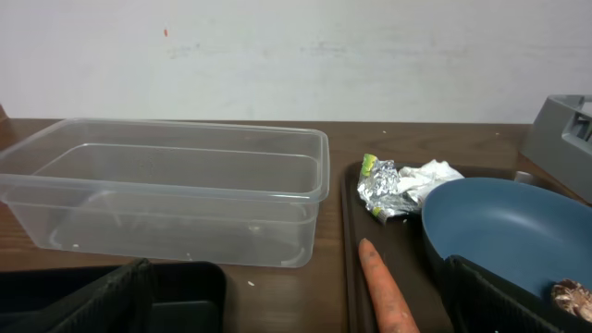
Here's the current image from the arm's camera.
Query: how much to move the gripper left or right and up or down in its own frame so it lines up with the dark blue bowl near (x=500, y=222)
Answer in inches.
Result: 9.4 inches right and 5.6 inches down
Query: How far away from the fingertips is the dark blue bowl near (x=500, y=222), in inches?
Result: 13.9 inches
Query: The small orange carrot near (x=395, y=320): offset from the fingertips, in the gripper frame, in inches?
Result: 3.0 inches right, 5.3 inches down and 3.3 inches forward
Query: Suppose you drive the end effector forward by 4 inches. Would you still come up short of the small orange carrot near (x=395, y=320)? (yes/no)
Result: No
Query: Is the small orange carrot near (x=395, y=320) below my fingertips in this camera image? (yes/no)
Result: Yes
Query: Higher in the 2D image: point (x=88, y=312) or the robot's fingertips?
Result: The robot's fingertips
